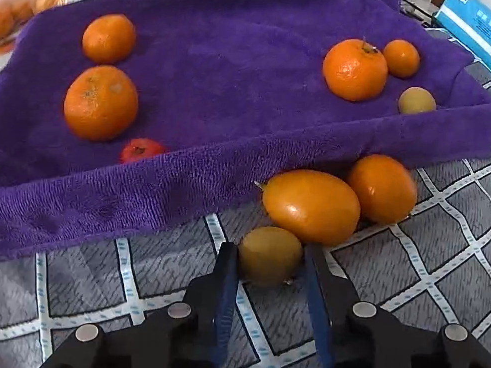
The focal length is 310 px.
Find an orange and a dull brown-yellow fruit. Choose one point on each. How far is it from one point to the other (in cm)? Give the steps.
Orange: pixel (101, 103), depth ~ 13.1 cm
Dull brown-yellow fruit: pixel (270, 251), depth ~ 11.2 cm
Gap in the image plane ~ 10.4 cm
Depth gap = 13.1 - 11.2 = 1.9 cm
Total distance = sqrt(gap in the image plane**2 + depth gap**2) = sqrt(10.4**2 + 1.9**2) = 10.6 cm
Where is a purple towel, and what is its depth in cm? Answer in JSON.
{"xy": [224, 67], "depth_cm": 20.3}
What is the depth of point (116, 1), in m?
0.207
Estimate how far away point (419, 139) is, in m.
0.155
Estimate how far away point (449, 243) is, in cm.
14.3
